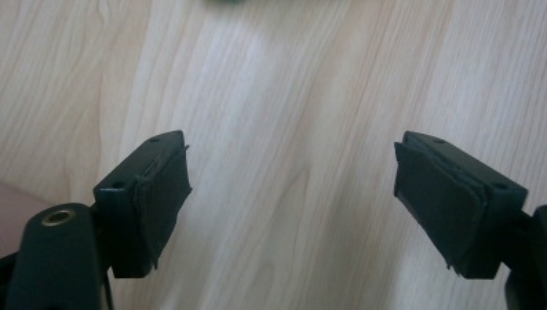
How far are point (339, 188) and point (458, 244) from each other?
(A) 12 in
(B) 3 in
(C) 27 in
(D) 6 in
B
How far are point (492, 40) and point (76, 160) from each other?
(A) 4 in
(B) 42 in
(C) 19 in
(D) 9 in
D
How far are point (542, 185) and point (225, 18) from each other?
(A) 4 in
(B) 7 in
B
Which is more close to camera, point (436, 42) or point (458, 244)?
(A) point (436, 42)
(B) point (458, 244)
B
distance camera point (76, 160)
(A) 7 in
(B) 15 in
A
